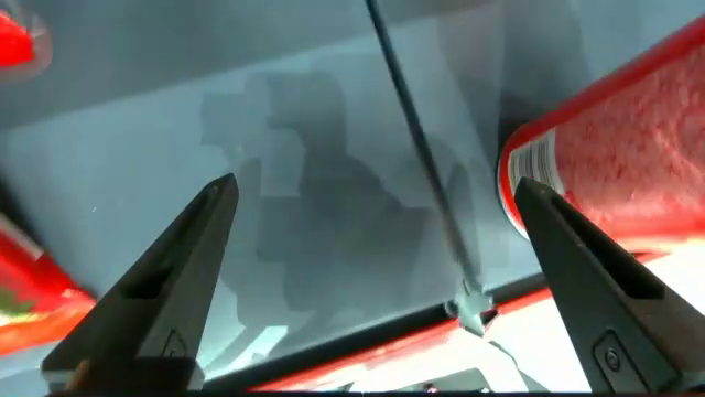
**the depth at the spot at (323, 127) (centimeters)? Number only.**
17.3

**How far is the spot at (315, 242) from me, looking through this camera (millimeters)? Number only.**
165

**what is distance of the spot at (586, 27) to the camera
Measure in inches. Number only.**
7.4

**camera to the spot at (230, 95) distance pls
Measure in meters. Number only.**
0.172

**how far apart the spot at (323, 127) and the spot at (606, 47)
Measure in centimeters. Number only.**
15.4

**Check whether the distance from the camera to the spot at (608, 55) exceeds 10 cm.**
Yes

